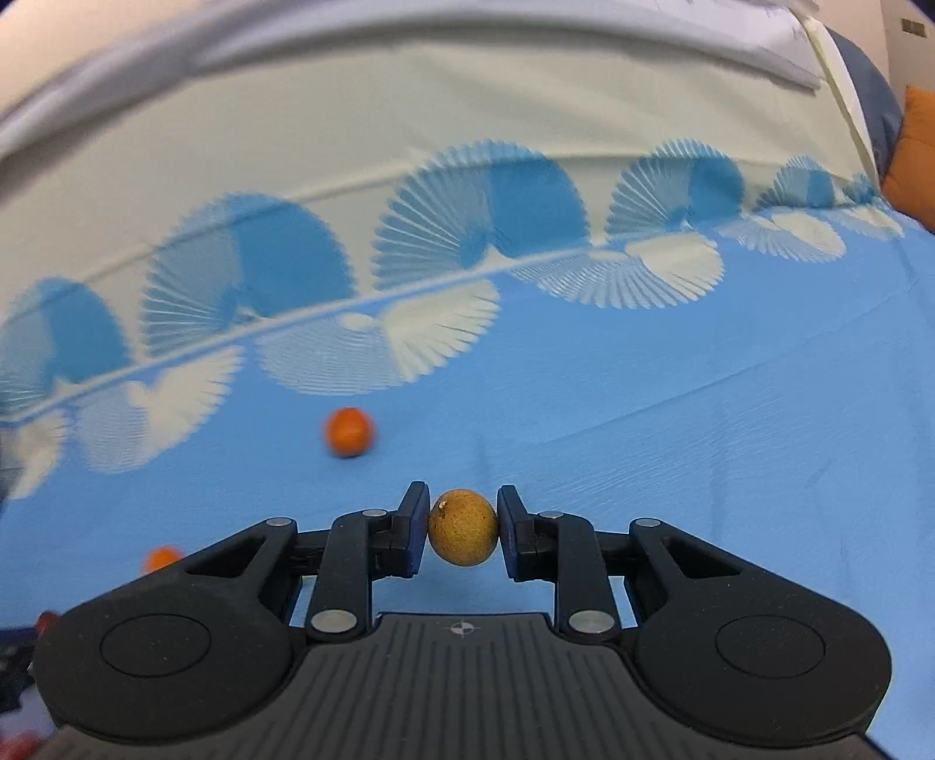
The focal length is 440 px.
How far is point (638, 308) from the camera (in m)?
0.408
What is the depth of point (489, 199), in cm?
48.4
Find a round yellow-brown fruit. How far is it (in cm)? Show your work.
Pixel: (462, 518)
Endpoints: (462, 489), (462, 566)
Apparent span = 566 - 489 = 77 px
Physical span: about 2.3 cm
Depth = focal length * physical span / apparent span = 440 * 2.3 / 77 = 13.1 cm
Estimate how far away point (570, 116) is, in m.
0.453
